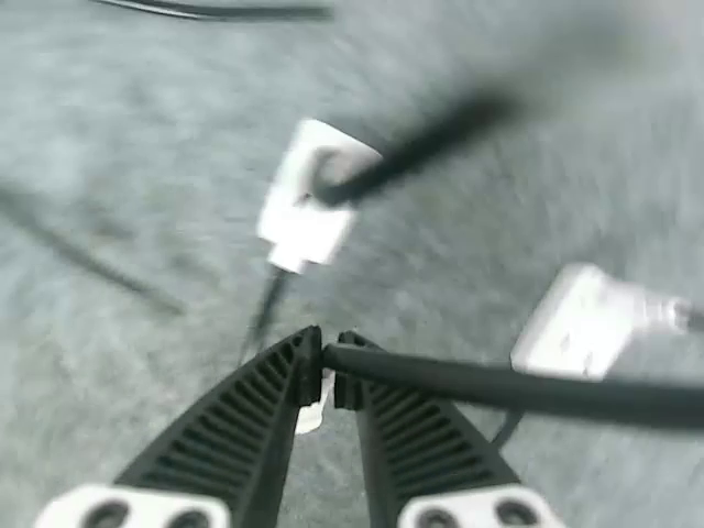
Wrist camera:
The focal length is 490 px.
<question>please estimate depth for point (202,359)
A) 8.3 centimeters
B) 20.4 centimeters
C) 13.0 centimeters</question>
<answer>B</answer>
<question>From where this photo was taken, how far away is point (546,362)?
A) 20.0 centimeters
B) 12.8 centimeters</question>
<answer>A</answer>
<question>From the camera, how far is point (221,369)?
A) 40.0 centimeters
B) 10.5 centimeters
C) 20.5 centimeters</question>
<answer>C</answer>
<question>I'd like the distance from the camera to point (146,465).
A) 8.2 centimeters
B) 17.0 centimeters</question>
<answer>A</answer>
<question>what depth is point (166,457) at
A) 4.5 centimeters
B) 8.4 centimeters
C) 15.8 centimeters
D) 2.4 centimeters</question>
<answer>B</answer>
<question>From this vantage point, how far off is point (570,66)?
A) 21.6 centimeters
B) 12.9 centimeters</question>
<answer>A</answer>
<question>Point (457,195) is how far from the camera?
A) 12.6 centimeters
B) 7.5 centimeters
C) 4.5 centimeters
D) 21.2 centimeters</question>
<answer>D</answer>
